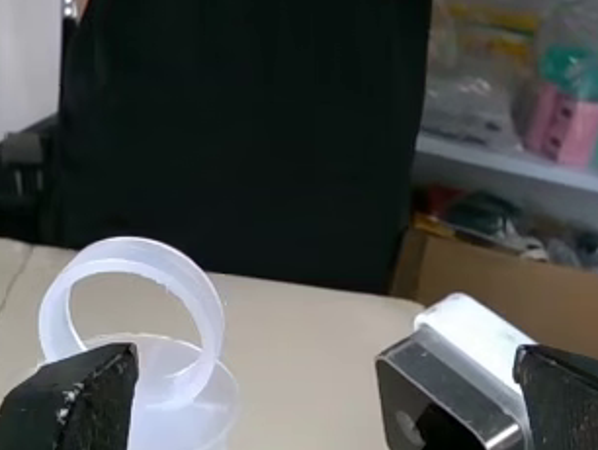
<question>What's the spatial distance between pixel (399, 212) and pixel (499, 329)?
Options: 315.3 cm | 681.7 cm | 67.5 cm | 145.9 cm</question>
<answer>67.5 cm</answer>
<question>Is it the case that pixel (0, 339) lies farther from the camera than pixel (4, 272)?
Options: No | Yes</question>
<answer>No</answer>
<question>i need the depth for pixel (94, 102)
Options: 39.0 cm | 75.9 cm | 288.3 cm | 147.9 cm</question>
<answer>75.9 cm</answer>
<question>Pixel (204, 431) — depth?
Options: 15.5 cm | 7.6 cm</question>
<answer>15.5 cm</answer>
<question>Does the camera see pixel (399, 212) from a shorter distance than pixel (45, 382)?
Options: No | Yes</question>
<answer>No</answer>
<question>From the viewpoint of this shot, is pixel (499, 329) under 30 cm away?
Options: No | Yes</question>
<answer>Yes</answer>
